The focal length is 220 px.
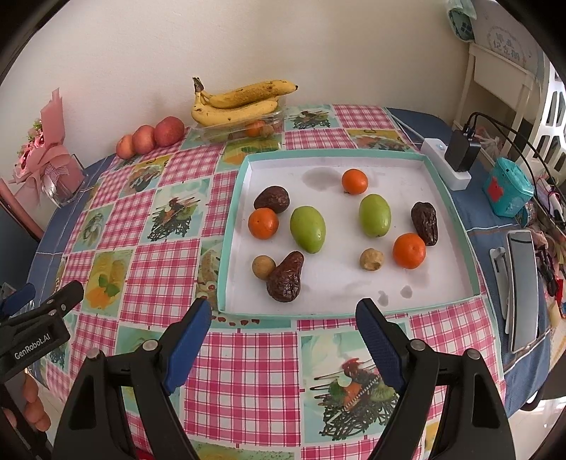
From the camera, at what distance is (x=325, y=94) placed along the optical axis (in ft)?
1.402

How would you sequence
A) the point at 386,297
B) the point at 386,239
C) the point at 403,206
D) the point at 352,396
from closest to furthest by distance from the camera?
the point at 352,396 < the point at 386,297 < the point at 386,239 < the point at 403,206

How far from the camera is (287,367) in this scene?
185 millimetres

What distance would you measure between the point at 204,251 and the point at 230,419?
204mm

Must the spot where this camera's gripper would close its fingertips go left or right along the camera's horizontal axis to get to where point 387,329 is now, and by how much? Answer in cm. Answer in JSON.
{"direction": "right", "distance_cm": 4.3}

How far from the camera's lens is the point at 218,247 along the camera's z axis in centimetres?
26.8

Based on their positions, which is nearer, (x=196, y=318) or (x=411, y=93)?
(x=196, y=318)

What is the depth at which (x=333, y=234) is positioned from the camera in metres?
0.252

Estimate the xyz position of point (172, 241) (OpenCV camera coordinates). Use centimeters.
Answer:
(-15.7, -0.2, 28.3)

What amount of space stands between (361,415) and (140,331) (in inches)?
10.61

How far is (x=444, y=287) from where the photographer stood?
20.0 centimetres

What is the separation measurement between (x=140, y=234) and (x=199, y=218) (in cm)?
11.4

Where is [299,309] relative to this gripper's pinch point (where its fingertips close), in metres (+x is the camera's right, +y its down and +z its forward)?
(0.017, 0.031, 0.086)

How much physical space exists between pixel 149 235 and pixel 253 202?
181 mm

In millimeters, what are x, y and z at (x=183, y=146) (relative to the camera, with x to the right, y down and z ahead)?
(-229, -223, 430)

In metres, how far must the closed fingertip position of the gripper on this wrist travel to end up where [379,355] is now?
0.067

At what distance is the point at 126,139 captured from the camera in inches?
16.71

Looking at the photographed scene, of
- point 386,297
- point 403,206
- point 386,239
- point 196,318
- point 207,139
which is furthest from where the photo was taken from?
point 207,139

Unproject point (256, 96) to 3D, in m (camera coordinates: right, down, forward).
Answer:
(-0.049, -0.284, 0.348)

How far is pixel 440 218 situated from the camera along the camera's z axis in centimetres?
24.4

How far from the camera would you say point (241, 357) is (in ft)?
0.642

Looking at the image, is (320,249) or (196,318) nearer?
(196,318)

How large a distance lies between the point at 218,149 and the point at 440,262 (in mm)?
418

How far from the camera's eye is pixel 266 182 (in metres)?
0.307

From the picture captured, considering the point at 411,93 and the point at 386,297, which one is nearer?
the point at 386,297

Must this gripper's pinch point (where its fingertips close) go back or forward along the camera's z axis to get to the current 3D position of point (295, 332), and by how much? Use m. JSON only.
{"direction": "forward", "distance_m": 0.076}

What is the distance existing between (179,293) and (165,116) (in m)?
0.496
